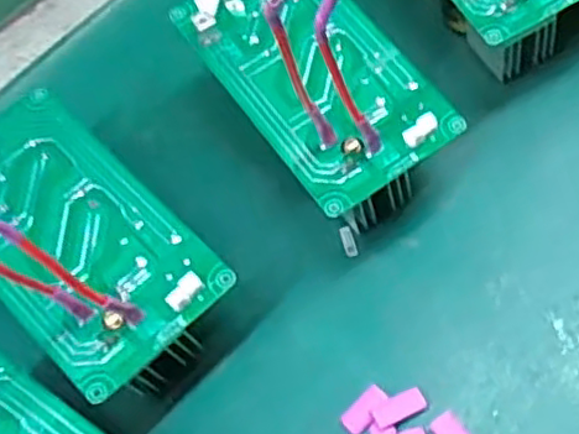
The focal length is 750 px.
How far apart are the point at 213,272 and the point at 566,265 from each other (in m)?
0.172

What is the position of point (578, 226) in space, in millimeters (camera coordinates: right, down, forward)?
(149, 4, 373)

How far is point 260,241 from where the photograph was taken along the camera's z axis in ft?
1.355

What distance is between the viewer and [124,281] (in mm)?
355

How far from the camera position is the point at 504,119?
0.410m

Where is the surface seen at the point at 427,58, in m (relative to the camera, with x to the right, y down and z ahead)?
(0.082, -0.093, 0.447)

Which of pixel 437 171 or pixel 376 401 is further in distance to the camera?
pixel 437 171

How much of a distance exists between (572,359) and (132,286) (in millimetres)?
205

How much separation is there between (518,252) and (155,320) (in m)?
0.179

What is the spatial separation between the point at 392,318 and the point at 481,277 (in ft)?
0.165

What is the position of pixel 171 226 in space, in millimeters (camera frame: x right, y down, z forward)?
(-52, 5, 367)

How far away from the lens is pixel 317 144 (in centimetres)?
37.1

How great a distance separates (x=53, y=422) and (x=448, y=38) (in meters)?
0.293

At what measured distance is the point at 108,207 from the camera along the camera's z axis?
0.379 metres

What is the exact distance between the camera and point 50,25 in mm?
515

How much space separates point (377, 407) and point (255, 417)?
0.062 meters

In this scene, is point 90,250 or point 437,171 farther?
point 437,171

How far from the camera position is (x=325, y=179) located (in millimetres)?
361

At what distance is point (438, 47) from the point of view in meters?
0.449

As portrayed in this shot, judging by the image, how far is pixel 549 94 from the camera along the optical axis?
0.409m

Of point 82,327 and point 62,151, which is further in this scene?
point 62,151
